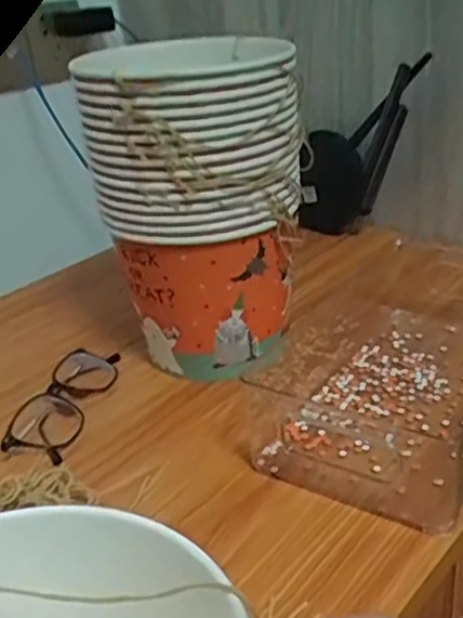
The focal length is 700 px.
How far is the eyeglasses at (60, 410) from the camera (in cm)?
56.4
